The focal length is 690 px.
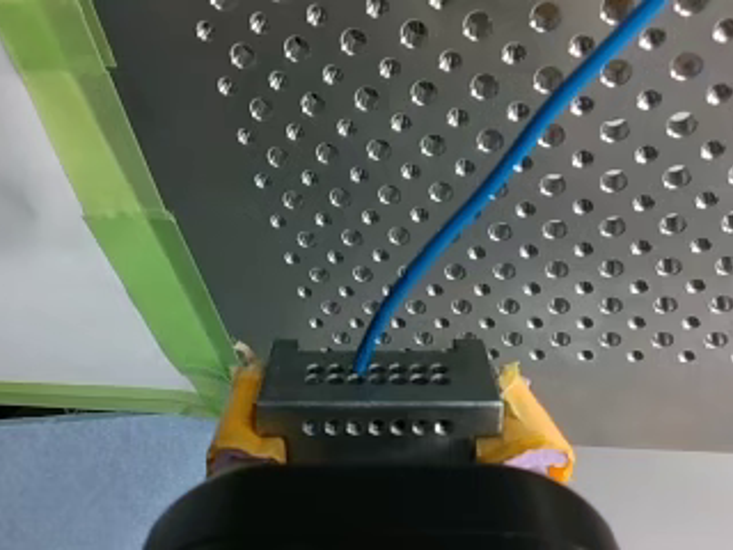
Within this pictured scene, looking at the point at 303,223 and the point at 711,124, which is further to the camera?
the point at 303,223

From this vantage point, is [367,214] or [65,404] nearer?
[367,214]

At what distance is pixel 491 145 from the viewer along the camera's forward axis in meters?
0.251

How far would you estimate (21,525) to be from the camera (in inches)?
19.14

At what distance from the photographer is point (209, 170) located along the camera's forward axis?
0.926 ft

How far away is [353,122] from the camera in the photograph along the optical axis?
254mm

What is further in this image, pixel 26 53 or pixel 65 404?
pixel 65 404

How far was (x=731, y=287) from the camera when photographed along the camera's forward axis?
0.882ft

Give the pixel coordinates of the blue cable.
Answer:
(491,177)

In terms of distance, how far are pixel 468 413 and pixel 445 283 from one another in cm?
19.0

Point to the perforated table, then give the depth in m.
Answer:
[679,285], 0.273 m

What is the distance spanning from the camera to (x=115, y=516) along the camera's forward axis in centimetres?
47.3

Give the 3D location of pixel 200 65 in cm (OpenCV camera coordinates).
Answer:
(-6.0, -7.5, 25.0)

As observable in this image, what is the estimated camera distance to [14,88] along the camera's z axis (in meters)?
0.276

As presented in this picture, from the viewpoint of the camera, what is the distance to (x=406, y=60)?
0.767ft

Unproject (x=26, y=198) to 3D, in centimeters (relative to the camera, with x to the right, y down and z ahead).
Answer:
(-15.5, -3.5, 31.7)

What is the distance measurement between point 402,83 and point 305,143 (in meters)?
0.045

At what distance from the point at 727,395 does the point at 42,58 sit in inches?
12.46

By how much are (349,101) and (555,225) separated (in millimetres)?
93
